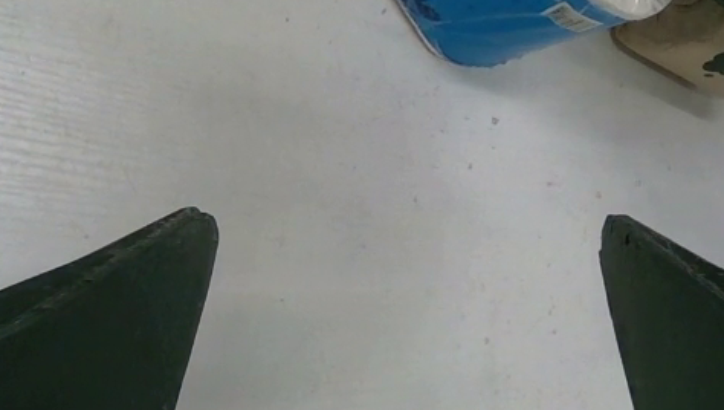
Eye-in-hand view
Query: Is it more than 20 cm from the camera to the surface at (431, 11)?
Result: yes
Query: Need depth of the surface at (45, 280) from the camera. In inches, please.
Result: 4.2
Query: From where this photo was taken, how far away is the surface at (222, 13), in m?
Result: 0.270
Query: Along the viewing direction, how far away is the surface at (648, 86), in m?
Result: 0.428
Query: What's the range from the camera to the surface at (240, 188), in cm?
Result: 27.3
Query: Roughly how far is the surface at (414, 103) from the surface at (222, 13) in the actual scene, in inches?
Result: 4.0
